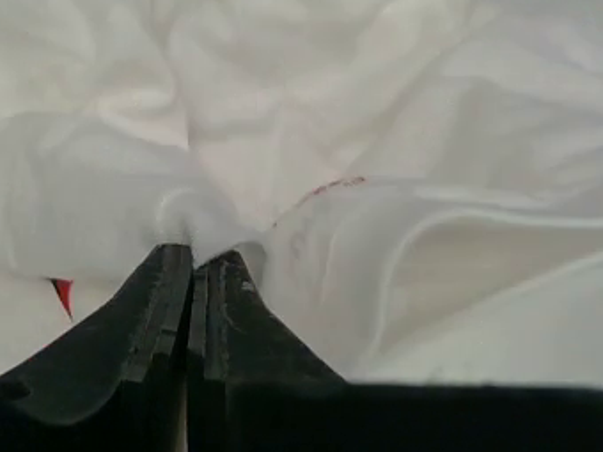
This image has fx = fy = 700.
[INFO] camera depth of point (208, 355) (cm): 8.6
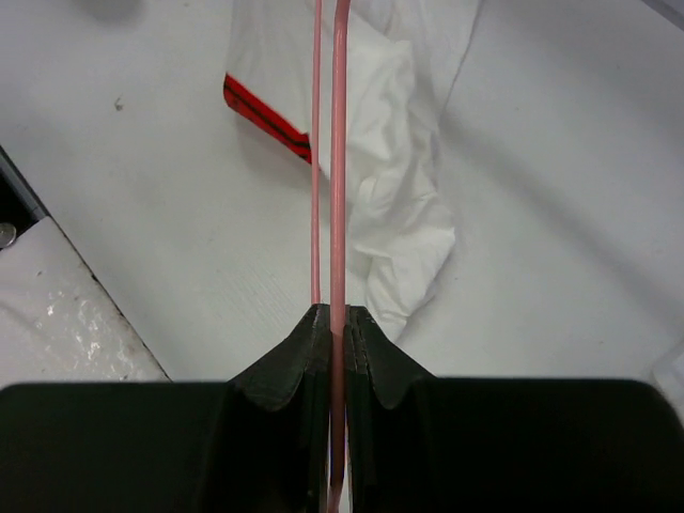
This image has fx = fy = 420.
[INFO] camera depth of point (135, 309) (cm): 44.9
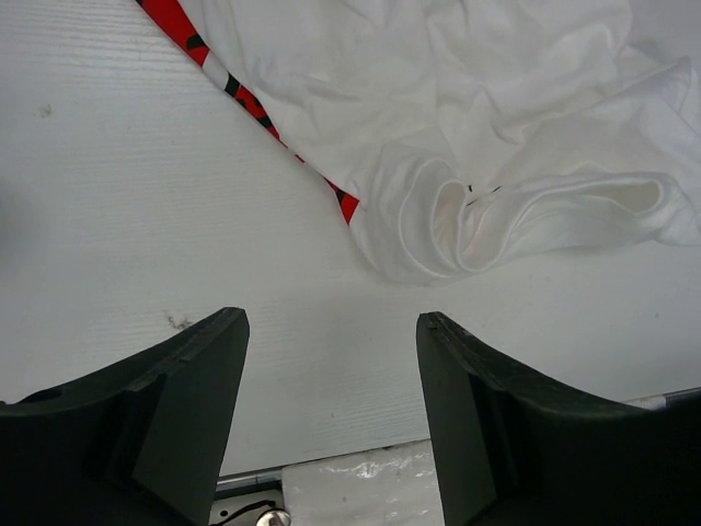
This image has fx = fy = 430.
[INFO] camera depth of point (623, 262) (cm): 39.4
